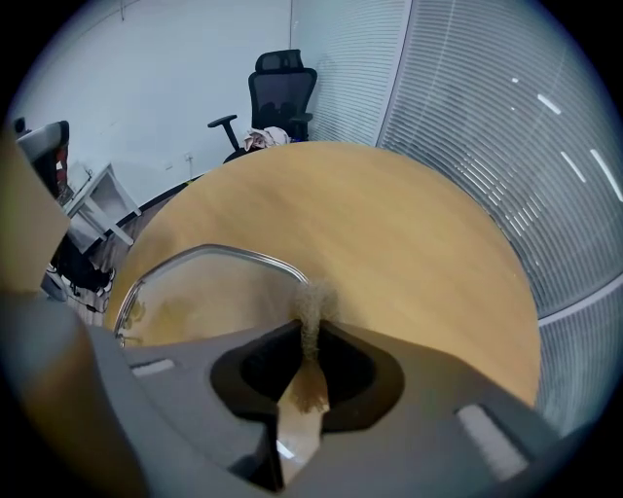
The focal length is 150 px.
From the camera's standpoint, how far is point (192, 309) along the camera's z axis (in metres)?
0.132

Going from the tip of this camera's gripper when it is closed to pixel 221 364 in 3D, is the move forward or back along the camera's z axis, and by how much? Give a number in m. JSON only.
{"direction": "back", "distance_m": 0.059}

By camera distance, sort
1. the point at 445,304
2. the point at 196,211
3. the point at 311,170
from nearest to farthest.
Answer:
the point at 445,304 → the point at 196,211 → the point at 311,170

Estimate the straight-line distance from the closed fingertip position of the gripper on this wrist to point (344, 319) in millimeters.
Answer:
59

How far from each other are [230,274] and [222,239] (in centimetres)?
5.8

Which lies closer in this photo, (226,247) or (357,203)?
(226,247)

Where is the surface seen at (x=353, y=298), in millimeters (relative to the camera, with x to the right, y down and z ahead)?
(46, 56, 158)

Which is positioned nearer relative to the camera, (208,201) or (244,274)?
(244,274)

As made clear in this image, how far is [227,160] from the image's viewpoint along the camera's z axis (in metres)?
0.865

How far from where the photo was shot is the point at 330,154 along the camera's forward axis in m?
0.344

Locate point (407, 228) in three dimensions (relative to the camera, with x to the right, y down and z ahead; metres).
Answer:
(0.159, -0.034, 0.223)

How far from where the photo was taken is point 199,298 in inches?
5.50

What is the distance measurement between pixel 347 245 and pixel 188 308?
0.693 feet

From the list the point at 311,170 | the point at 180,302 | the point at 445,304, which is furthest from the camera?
the point at 311,170

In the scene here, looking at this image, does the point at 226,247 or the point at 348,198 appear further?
the point at 348,198

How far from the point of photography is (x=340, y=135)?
2.854ft

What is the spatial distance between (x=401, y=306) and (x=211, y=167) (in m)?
2.115

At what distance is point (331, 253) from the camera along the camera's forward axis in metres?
0.186

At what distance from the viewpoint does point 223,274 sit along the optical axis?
157mm

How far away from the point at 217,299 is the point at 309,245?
127mm

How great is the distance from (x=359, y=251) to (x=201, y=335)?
21.3cm

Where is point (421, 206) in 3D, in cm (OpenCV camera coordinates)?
(22.8, -8.8, 26.2)

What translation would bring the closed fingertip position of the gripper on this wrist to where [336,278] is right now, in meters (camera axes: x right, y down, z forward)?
(0.034, -0.017, 0.062)

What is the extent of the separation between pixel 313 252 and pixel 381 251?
94 mm

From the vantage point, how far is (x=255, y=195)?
9.33 inches

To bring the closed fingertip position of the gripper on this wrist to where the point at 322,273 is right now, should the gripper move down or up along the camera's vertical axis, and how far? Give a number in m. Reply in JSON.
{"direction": "up", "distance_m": 0.023}

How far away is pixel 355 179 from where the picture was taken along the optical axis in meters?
0.285
